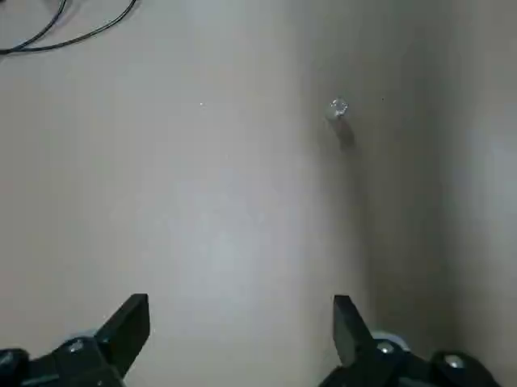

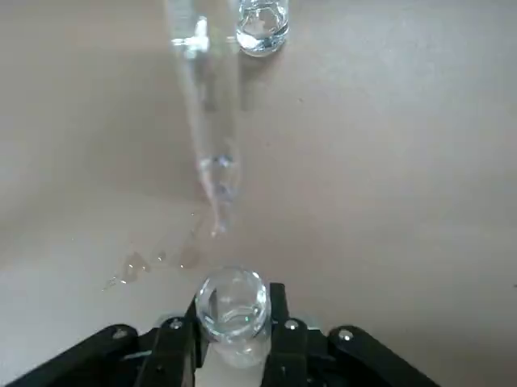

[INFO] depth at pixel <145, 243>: 0.309 meters
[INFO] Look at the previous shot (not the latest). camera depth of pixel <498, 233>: 0.596 meters
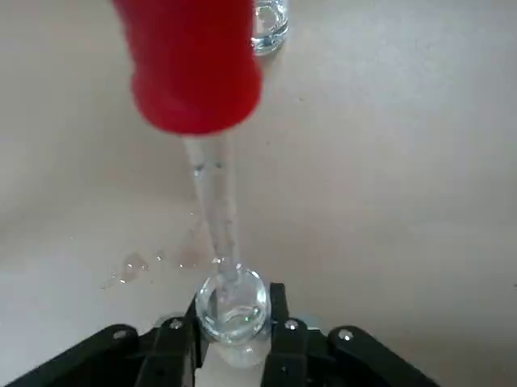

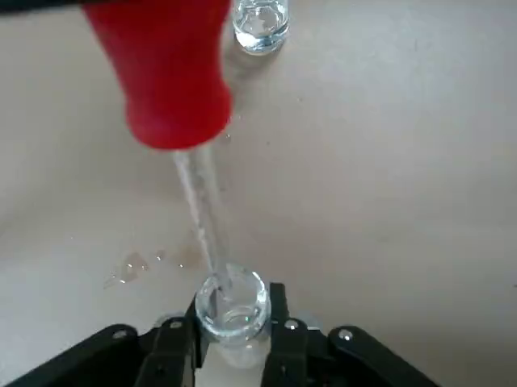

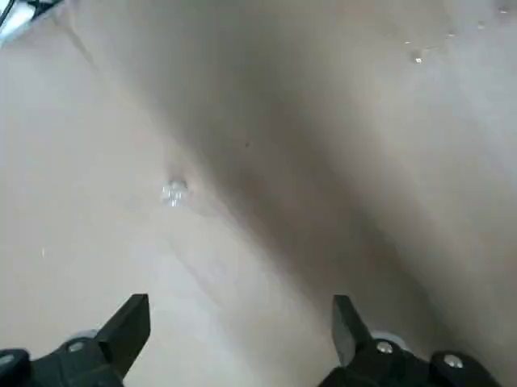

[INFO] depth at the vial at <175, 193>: 0.464 meters
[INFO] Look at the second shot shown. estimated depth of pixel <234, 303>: 0.128 meters
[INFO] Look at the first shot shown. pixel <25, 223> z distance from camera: 0.638 meters
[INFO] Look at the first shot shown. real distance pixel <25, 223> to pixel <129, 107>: 0.329 meters
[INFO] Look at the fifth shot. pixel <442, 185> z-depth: 0.521 meters
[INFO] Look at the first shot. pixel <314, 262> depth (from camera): 0.622 meters
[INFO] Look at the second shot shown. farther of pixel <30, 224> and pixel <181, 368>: pixel <30, 224>
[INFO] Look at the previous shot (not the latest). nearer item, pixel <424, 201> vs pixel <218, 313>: pixel <218, 313>
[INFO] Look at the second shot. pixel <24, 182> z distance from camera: 0.334 meters
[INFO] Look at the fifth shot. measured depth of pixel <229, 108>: 0.461 meters
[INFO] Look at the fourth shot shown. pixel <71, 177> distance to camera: 0.328 meters
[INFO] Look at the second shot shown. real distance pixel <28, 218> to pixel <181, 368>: 0.326 meters
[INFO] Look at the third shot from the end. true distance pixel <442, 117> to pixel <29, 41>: 0.465 meters
